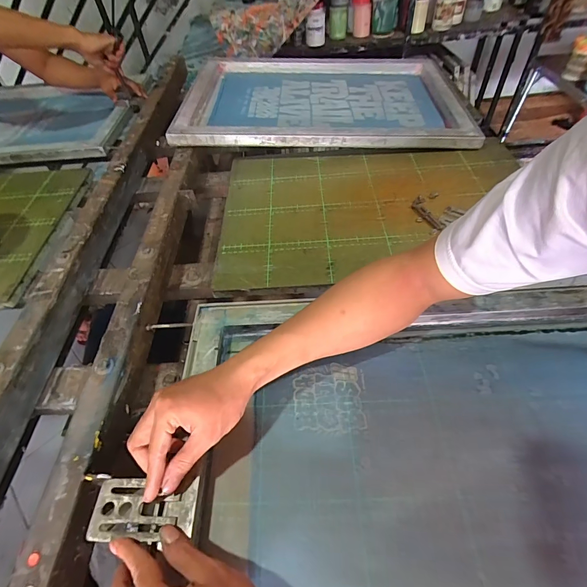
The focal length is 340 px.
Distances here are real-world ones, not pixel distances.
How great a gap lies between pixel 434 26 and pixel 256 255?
72.32 inches

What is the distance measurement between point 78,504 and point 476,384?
1.483 ft

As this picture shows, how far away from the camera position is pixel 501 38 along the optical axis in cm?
179.9

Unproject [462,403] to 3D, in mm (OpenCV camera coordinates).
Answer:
(198, 129, 394)

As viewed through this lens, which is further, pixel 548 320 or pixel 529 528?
pixel 548 320

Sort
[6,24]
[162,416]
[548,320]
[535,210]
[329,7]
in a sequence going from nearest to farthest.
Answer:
[535,210]
[162,416]
[548,320]
[6,24]
[329,7]

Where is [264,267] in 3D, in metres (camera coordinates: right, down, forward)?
(-0.048, -0.044, 0.558)

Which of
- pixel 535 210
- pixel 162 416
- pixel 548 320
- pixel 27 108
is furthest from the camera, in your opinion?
pixel 27 108

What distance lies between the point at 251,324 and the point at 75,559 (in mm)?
295

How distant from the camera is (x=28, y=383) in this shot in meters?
0.438

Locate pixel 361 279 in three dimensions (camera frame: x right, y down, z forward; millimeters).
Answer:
(79, -16, 392)

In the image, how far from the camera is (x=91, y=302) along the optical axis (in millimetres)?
586

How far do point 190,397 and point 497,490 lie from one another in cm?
32.3

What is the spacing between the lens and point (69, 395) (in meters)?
0.461

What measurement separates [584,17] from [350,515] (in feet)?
7.722

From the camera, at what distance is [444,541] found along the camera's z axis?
1.059ft

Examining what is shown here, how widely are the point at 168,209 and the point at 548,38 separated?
2.056 metres

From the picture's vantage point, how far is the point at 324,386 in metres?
0.423

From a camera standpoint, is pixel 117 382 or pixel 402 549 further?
pixel 117 382

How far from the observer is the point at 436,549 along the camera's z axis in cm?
32.0

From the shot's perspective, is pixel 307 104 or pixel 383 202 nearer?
pixel 383 202

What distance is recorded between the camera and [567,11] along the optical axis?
1553 mm

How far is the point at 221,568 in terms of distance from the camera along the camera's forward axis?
0.898 feet
